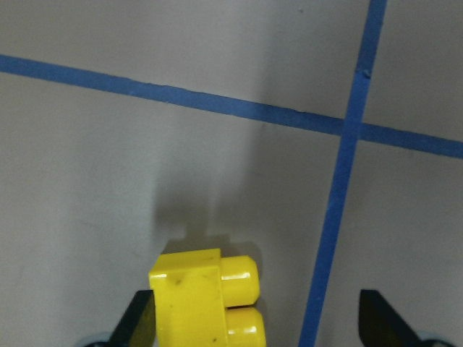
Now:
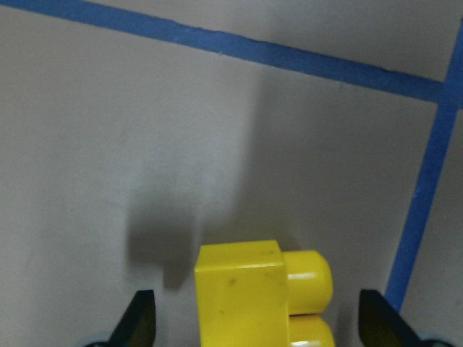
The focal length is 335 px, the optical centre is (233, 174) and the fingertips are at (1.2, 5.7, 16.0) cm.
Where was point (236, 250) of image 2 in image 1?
[185, 257]
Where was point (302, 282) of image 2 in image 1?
[235, 280]
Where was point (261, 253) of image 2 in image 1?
[203, 259]
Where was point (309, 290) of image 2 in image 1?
[241, 287]
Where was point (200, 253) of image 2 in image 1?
[156, 261]
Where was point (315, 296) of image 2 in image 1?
[245, 291]
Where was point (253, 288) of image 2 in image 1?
[195, 286]
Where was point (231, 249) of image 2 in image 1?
[181, 256]
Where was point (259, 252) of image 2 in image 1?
[201, 258]
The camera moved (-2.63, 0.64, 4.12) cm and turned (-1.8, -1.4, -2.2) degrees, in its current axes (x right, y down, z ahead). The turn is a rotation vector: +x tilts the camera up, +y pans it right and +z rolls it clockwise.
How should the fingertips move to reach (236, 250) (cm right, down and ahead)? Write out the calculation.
Same point in image 1: (185, 257)
Lens distortion: small
Corrected for the turn = (185, 257) rotated by (1.8, 1.4, 2.2) degrees = (191, 244)
Parallax in x = 191 - 236 = -45 px
Pixels from centre = 191 - 233 = -42 px
Depth = (focal length · move right - pixels from centre · move ahead) / parallax = (335 · (-2.63) - (-42) · 4.12) / (-45) = (-881.05 - (-173.04)) / (-45) = -708.01 / (-45) = 15.7 cm
Right of the camera = (x - centre x) · depth / focal length = (236 - 233) · 15.7 / 335 = 0.1 cm
Down from the camera = (y - centre y) · depth / focal length = (250 - 174) · 15.7 / 335 = 3.6 cm
From the fingertips = (right, down, depth) - fingertips = (0.1, 3.6, 15.7) - (1.2, 5.7, 16.0) = (-1.1, -2.1, -0.3) cm
Would closing now pinch that exact spot? no
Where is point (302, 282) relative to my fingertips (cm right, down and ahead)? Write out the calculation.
Same point in image 1: (235, 280)
Lens distortion: small
Corrected for the turn = (235, 280) rotated by (1.8, 1.4, 2.2) degrees = (239, 269)
Parallax in x = 239 - 302 = -63 px
Pixels from centre = 239 - 233 = 6 px
Depth = (focal length · move right - pixels from centre · move ahead) / parallax = (335 · (-2.63) - 6 · 4.12) / (-63) = (-881.05 - 24.72) / (-63) = -905.77 / (-63) = 14.4 cm
Right of the camera = (x - centre x) · depth / focal length = (302 - 233) · 14.4 / 335 = 3.0 cm
Down from the camera = (y - centre y) · depth / focal length = (282 - 174) · 14.4 / 335 = 4.6 cm
From the fingertips = (right, down, depth) - fingertips = (3.0, 4.6, 14.4) - (1.2, 5.7, 16.0) = (1.8, -1.1, -1.6) cm
Would closing now pinch that exact spot? maybe
